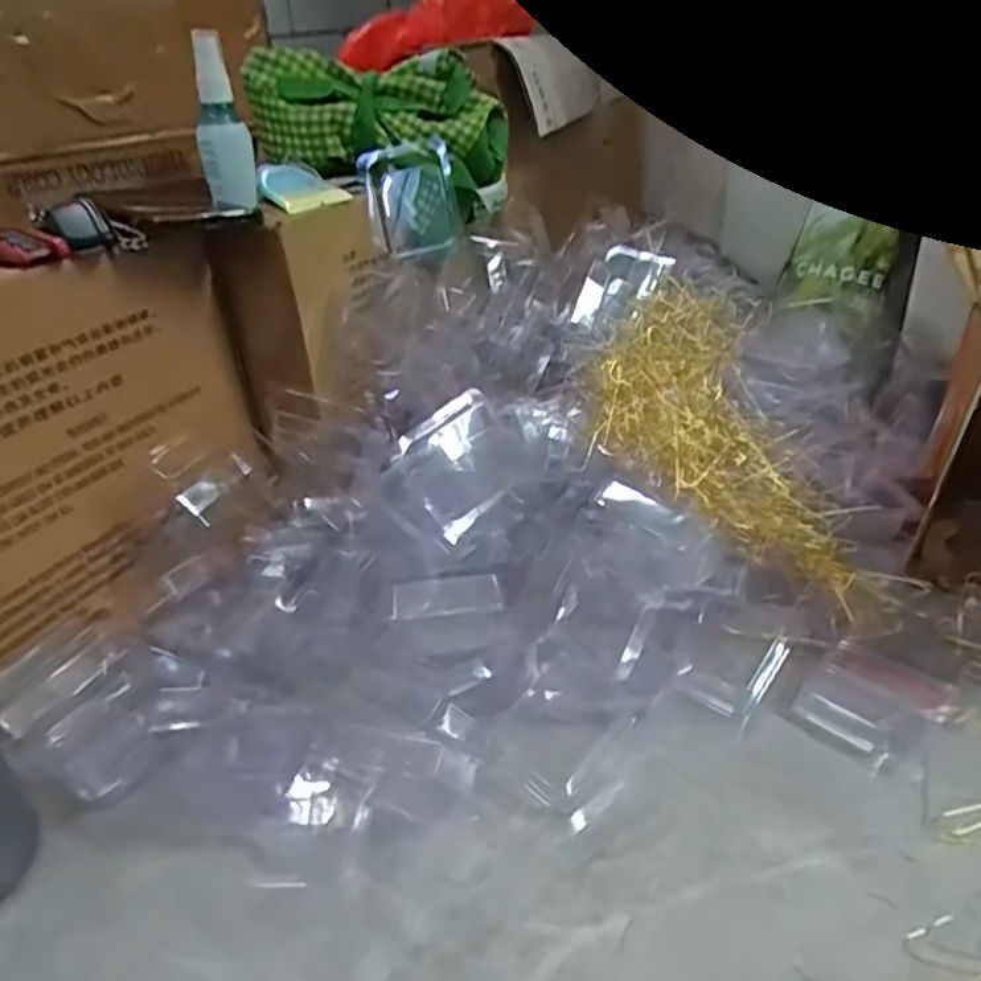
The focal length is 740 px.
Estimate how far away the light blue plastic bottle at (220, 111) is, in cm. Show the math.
Edge pixels: (202, 28), (238, 209)
Physical size ≈ 13.8 cm
Size in pixels = √((238 − 202)² + (209 − 28)²) = 185 px
Depth = focal length × physical size ÷ size in pixels = 740 × 13.8 ÷ 185 = 55.2 cm
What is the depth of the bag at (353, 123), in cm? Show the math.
Edge pixels: (255, 129), (508, 133)
Physical size ≈ 21.7 cm
Size in pixels = √((508 − 255)² + (133 − 129)²) = 253 px
Depth = focal length × physical size ÷ size in pixels = 740 × 21.7 ÷ 253 = 63.5 cm
